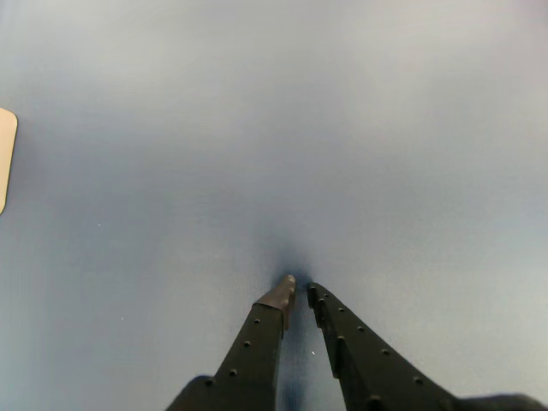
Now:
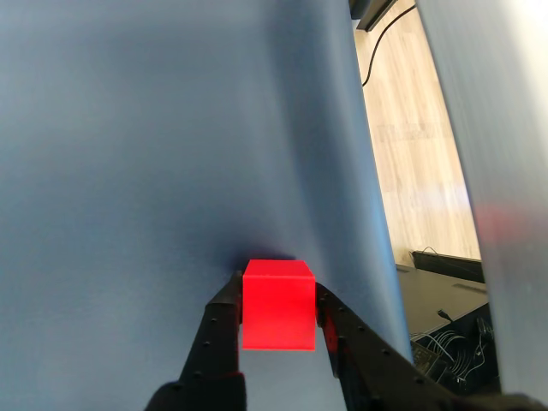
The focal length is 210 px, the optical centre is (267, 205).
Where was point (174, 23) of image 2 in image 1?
out of view
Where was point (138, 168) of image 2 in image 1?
out of view
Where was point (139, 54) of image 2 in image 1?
out of view
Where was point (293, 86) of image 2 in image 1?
out of view
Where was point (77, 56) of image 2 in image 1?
out of view
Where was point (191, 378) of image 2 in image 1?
on the gripper
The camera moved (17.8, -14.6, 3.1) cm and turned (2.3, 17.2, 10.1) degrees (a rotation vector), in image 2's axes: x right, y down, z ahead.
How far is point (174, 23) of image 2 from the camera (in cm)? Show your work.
In image 1: out of view, so can't triangulate
Depth by eye ≈ 12.5 cm
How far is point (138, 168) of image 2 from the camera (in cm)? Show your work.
In image 1: out of view, so can't triangulate
Depth by eye ≈ 12.1 cm
